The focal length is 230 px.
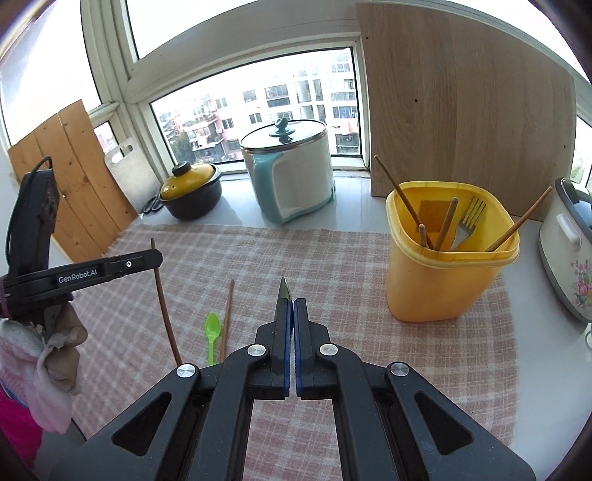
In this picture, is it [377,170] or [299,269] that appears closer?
[299,269]

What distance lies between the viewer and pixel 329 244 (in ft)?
1.232

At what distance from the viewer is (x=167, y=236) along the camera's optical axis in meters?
0.482

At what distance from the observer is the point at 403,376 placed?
60 millimetres

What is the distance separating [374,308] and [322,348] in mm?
228

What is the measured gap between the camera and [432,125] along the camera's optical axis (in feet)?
1.040

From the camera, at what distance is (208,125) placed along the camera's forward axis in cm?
58.3

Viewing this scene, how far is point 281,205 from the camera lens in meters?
0.396

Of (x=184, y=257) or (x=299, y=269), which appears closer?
(x=299, y=269)

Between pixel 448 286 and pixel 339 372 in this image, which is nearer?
pixel 339 372

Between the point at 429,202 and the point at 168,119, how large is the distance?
0.761m

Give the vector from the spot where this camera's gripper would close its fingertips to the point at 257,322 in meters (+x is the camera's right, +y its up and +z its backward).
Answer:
(-0.048, -0.067, -0.168)

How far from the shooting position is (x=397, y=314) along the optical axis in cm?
25.1

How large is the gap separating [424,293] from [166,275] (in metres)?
0.423

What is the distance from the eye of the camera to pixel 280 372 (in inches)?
2.79

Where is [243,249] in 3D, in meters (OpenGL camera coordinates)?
(-0.086, -0.006, -0.403)

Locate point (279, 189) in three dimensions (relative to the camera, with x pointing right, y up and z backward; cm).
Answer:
(-2.1, 9.3, -37.0)

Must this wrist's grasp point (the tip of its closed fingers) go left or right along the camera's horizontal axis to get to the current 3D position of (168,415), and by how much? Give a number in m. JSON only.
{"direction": "left", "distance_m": 0.036}

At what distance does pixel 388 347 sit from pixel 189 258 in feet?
1.235

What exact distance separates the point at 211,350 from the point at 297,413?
0.138 metres

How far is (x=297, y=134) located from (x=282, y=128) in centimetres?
3.5

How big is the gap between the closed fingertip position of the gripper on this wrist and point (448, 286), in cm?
15.4

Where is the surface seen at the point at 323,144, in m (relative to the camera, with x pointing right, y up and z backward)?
(0.055, 0.179, -0.369)

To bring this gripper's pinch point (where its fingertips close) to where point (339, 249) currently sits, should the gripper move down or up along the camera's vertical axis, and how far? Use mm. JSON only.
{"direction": "up", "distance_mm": 32}

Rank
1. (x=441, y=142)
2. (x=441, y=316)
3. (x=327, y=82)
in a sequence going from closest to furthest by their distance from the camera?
(x=441, y=316) → (x=441, y=142) → (x=327, y=82)

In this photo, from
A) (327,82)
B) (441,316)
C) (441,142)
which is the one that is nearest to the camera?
(441,316)

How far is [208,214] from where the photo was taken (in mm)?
516
